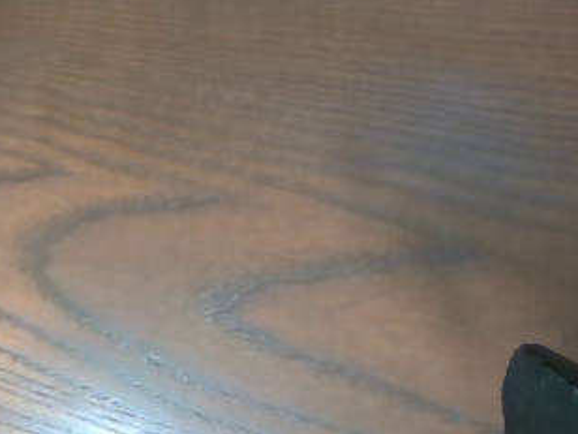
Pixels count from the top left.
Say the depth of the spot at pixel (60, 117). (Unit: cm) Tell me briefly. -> Roughly 29.7 cm.
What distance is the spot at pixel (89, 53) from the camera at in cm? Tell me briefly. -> Its depth is about 30.4 cm.
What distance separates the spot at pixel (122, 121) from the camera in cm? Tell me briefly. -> 29.1 cm.
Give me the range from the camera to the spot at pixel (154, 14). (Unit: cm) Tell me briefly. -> 30.4 cm or so.
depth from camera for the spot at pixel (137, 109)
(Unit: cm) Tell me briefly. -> The spot at pixel (137, 109) sits about 29.2 cm away.
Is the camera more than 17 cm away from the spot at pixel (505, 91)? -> yes
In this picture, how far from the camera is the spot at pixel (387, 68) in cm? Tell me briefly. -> Somewhere near 27.8 cm.
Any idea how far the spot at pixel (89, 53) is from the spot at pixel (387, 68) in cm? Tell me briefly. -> It comes to 15.2 cm.
